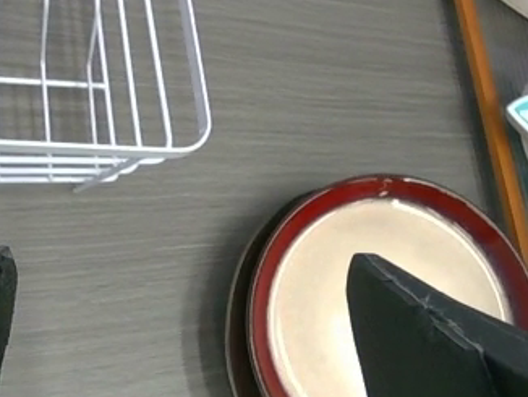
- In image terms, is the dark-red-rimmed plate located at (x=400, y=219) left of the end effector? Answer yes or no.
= No
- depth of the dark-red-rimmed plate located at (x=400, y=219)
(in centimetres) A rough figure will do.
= 46
